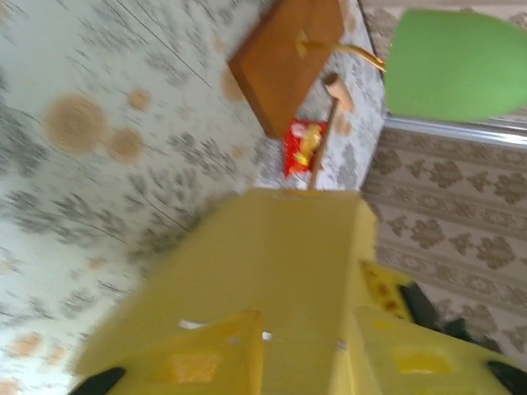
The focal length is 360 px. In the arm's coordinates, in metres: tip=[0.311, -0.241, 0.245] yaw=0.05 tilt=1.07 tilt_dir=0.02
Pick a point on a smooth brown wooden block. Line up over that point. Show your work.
Smooth brown wooden block: at (275, 77)
Spot straight below the gripper: left of the picture
Error right in the picture ≈ 0.297 m
Error up in the picture ≈ 0.005 m
Picture right, in the arm's axes = (cos(yaw), sin(yaw)) = (cos(0.05), sin(0.05)) = (0.999, 0.050)
Picture up, in the arm's axes = (-sin(yaw), cos(yaw)) = (-0.050, 0.999)
Move = error right × picture right + error up × picture up = 0.297 × (0.999, 0.050) + 0.005 × (-0.050, 0.999) = (0.296, 0.020) m
New position = tip + move = (0.311, -0.241) + (0.296, 0.020) = (0.607, -0.221) m
Length of the move = √(0.296² + 0.020²) = 0.297 m
Lined up already (within 0.02 m)? 0.297 ≥ 0.02, so no
